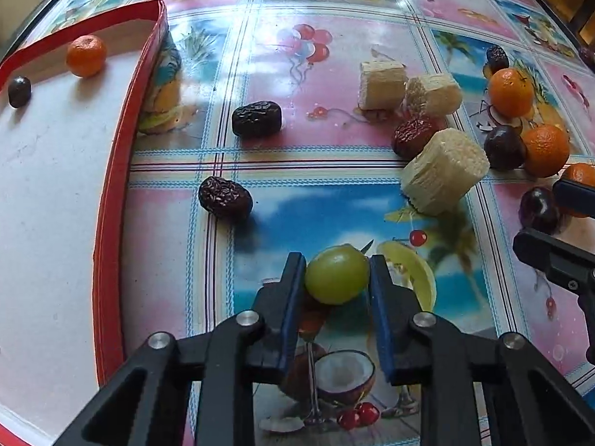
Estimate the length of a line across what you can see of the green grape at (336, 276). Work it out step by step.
Actual size ≈ 2.4 cm
Edges: (334, 245), (339, 305)
Apparent size = sqrt((339 - 334)^2 + (305 - 245)^2) = 60 px
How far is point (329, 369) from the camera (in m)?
0.106
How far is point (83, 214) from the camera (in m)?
0.114
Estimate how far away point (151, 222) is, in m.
0.122
